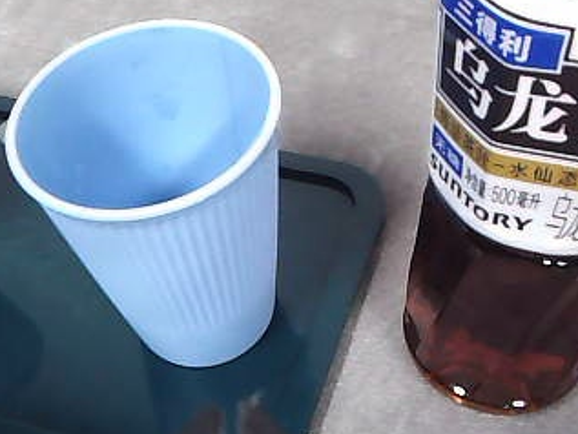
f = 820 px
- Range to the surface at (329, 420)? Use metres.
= 0.291
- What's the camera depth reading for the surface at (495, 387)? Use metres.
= 0.275
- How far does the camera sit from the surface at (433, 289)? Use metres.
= 0.256
